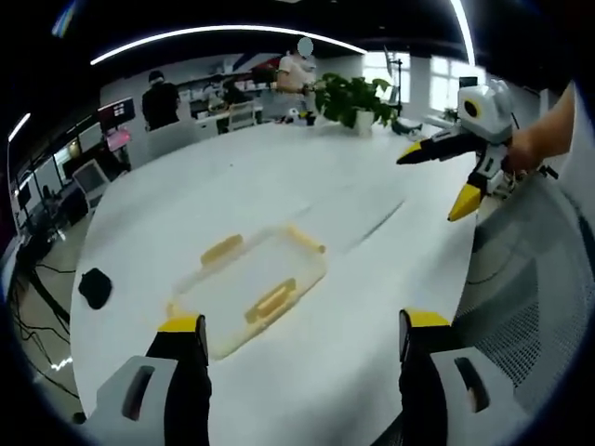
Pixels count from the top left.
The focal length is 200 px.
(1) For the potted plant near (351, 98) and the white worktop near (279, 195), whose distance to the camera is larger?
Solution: the potted plant
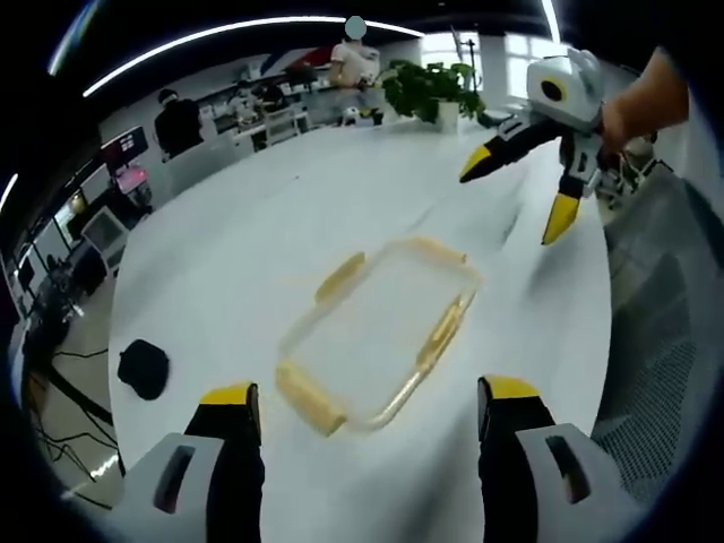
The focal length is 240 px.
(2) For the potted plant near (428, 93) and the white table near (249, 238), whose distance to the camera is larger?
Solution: the potted plant
